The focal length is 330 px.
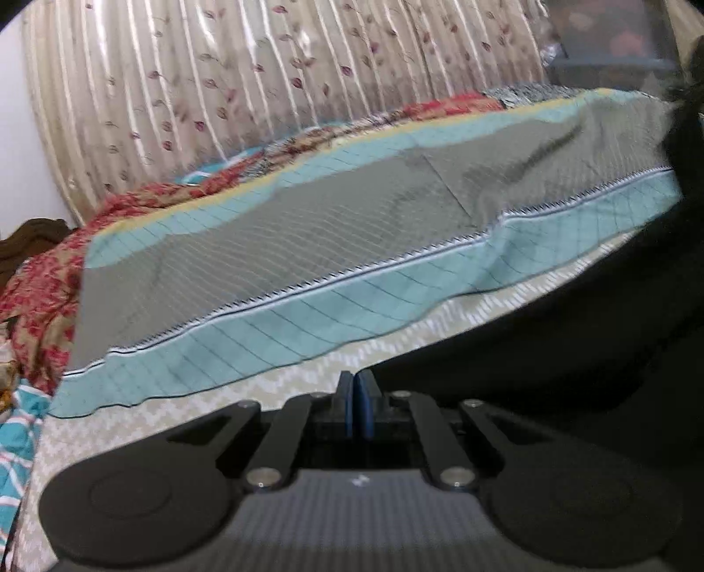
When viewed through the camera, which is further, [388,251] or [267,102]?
[267,102]

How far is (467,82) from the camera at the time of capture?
97.6 cm

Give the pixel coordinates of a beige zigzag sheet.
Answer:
[176, 418]

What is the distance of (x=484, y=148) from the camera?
1.449ft

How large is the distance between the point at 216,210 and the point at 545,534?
24.12 inches

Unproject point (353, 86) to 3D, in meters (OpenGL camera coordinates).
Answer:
(-0.022, 0.729, -0.937)

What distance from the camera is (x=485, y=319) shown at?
280 mm

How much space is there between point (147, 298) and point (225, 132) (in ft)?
2.499

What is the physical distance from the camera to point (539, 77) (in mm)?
943

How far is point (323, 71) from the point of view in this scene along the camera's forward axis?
0.889m

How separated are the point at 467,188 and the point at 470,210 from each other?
1.70 inches

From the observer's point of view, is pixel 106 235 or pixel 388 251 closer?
pixel 388 251

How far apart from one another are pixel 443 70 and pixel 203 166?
0.918m

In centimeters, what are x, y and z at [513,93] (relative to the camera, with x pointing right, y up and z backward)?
(38.8, 53.2, -64.4)

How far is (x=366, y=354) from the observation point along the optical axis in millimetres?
289

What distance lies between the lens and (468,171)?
0.415 metres

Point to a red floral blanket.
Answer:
(49, 273)

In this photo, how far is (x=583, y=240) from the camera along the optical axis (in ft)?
1.032

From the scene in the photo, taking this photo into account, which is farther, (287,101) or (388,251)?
(287,101)

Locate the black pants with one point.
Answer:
[572, 352]
